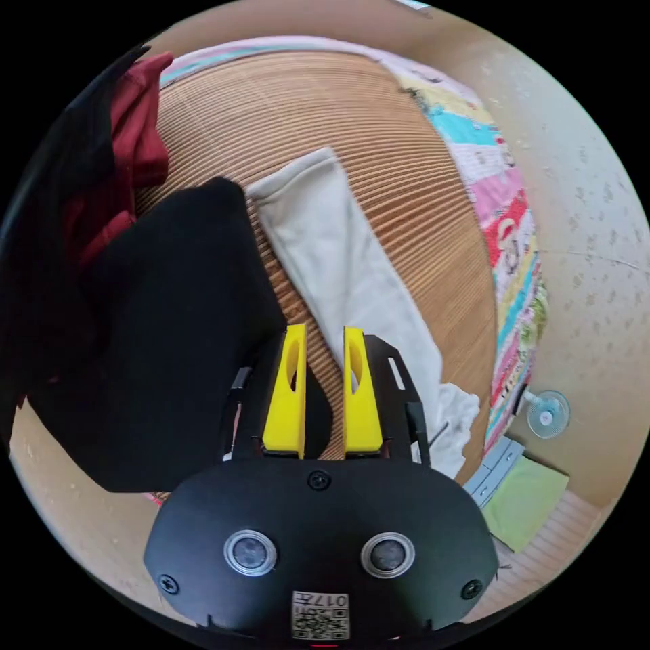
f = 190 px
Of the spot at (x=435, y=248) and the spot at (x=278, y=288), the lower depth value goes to the spot at (x=278, y=288).
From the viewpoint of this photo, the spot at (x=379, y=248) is 212mm away.
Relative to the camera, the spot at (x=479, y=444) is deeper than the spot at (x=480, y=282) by 303mm.
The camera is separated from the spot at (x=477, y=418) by 499mm.
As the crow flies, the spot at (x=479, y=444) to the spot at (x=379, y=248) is 979mm.
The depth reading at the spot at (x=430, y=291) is 260mm.
